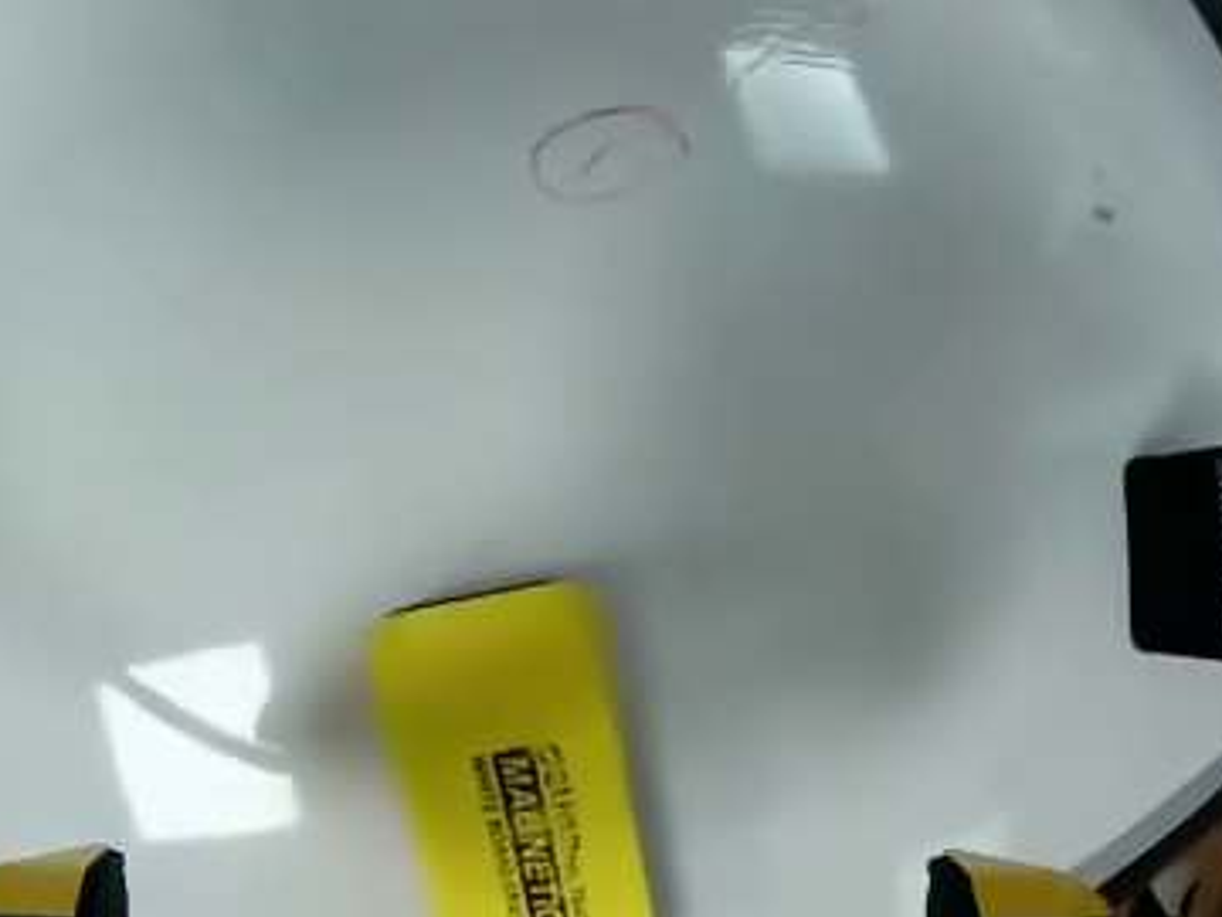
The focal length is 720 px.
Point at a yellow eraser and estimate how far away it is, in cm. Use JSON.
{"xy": [490, 684], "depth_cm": 14.5}
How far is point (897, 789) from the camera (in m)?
0.180
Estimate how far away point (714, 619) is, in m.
0.175
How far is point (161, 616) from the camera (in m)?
0.163
